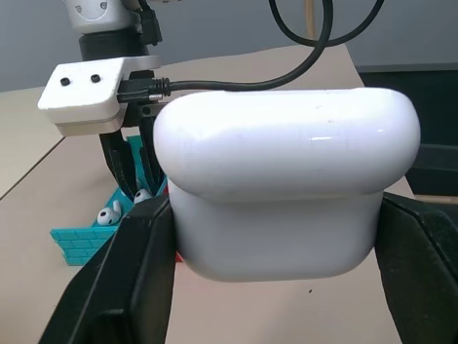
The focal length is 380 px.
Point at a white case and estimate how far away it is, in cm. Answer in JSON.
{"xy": [279, 174], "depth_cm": 7.1}
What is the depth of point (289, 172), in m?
0.07
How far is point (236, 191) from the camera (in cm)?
7.3
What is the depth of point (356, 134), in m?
0.07
